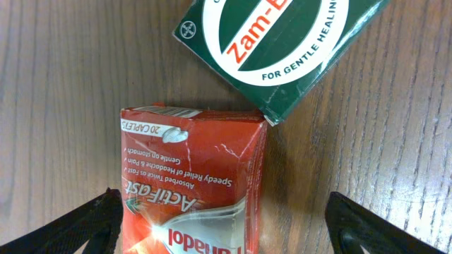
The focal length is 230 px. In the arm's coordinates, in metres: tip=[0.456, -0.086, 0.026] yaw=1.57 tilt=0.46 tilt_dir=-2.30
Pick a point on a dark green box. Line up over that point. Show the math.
Dark green box: pixel (270, 42)
Going straight down, the gripper lands at: (223, 209)
Gap right in the picture ≈ 0.016 m
Gap up in the picture ≈ 0.067 m
Picture right, in the arm's axes = (cos(yaw), sin(yaw)) = (cos(1.57), sin(1.57)) = (0.001, 1.000)
Picture up, in the arm's axes = (-sin(yaw), cos(yaw)) = (-1.000, 0.001)
Move = gap right * picture right + gap up * picture up = 0.016 * (0.001, 1.000) + 0.067 * (-1.000, 0.001) = (-0.067, 0.016) m
New position = tip + move = (0.456, -0.086) + (-0.067, 0.016) = (0.389, -0.070) m
Distance to move = sqrt((-0.067)^2 + 0.016^2) = 0.069 m
Lined up to begin with (within 0.02 m)? 0.069 >= 0.02, so no
